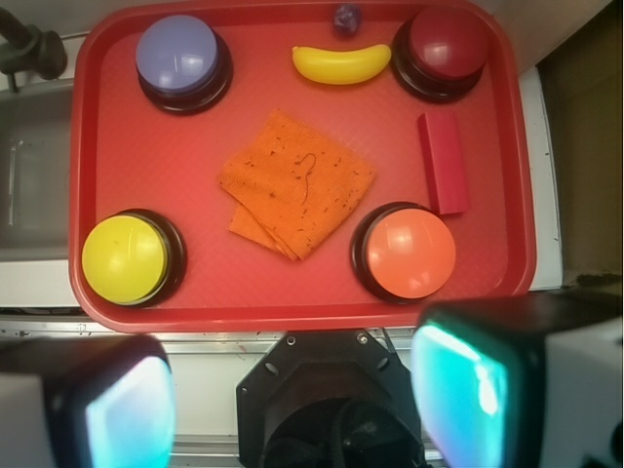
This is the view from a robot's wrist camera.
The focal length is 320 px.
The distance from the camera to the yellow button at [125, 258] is 26 centimeters.
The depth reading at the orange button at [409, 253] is 26 centimeters.
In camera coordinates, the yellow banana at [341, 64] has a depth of 29 centimeters.
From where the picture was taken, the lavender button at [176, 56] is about 28 centimeters away.
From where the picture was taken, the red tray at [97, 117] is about 31 centimeters away.
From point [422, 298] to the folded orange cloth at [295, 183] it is 15 centimeters.
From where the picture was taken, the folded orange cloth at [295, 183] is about 29 centimeters away.
